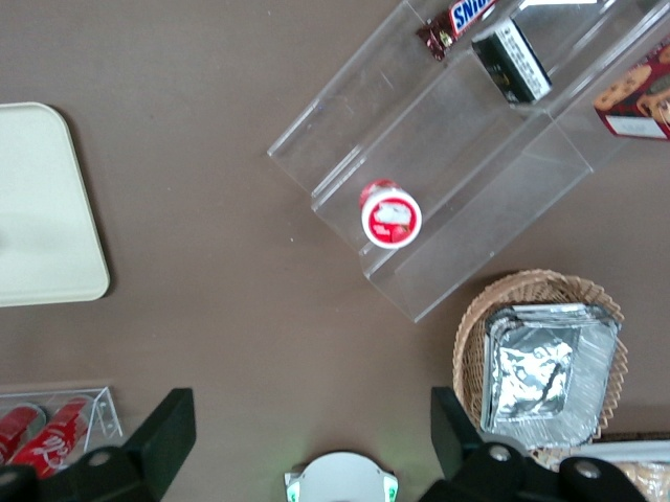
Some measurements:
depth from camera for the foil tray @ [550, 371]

56.7 cm

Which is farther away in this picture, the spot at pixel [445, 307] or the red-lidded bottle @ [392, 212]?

the spot at pixel [445, 307]

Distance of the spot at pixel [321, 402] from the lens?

64.4 cm

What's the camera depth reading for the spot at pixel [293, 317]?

59.5 cm

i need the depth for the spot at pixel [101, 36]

47.2 cm

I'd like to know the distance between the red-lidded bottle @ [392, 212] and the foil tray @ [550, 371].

37.9 cm

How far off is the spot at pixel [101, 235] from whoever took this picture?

55.1 cm

